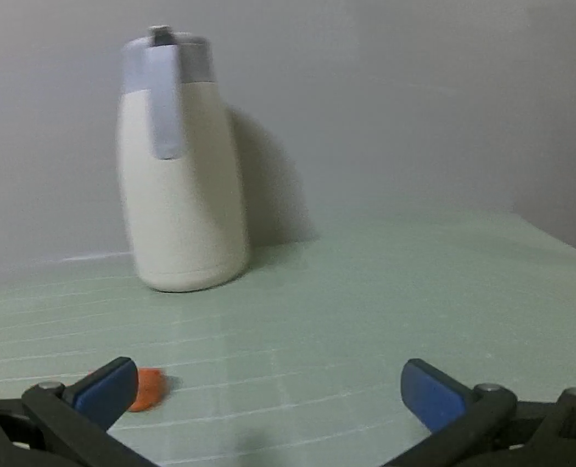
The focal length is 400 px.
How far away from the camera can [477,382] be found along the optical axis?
0.233 metres

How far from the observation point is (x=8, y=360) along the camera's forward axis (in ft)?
0.941

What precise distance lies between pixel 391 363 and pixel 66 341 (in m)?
0.278

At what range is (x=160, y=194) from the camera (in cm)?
37.7

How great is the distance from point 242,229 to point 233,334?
0.482ft

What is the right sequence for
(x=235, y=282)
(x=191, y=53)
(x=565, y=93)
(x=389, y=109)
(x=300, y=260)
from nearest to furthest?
(x=191, y=53) → (x=235, y=282) → (x=300, y=260) → (x=389, y=109) → (x=565, y=93)

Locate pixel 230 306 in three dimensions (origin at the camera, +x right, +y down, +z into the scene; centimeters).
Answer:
(-5.3, 6.7, 37.3)

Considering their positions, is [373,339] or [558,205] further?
[558,205]

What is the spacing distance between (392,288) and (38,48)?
0.533 m

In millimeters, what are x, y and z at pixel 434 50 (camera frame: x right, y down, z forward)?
(211, -268, 523)

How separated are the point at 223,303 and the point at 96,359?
0.436 feet

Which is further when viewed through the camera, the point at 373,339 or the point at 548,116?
the point at 548,116

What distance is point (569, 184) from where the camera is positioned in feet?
2.031

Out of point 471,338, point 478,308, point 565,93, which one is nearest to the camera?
point 471,338

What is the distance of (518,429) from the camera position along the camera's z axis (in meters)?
0.075

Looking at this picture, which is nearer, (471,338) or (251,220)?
(471,338)

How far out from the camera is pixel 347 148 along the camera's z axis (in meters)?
0.537

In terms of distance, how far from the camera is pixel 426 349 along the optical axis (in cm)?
27.8

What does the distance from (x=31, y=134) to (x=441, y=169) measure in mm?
579

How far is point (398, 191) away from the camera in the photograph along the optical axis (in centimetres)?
56.3

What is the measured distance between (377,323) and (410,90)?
361 millimetres

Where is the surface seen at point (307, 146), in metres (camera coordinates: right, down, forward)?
(0.026, -0.114, 0.528)

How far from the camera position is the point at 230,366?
278mm
